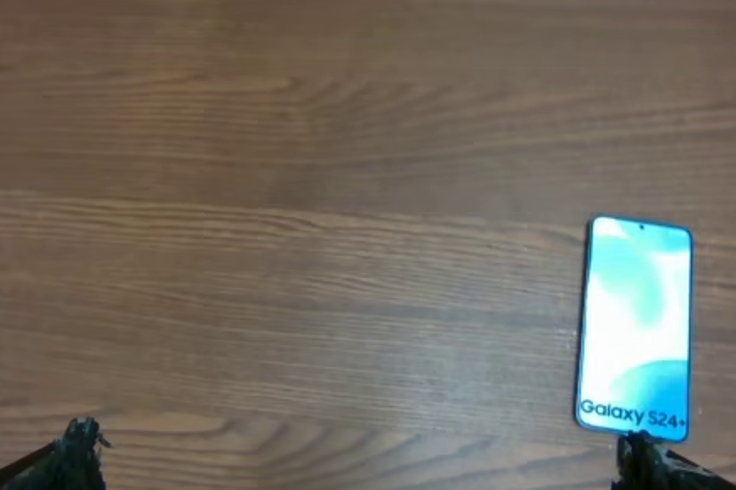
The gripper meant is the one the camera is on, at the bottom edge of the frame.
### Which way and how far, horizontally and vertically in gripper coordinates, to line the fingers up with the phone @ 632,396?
The in-plane displacement from the gripper axis to the phone @ 632,396 amounts to 7.3 inches right and 6.7 inches down.

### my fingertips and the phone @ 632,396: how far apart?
From the fingertips, the distance to the phone @ 632,396 comes to 13.5 inches.

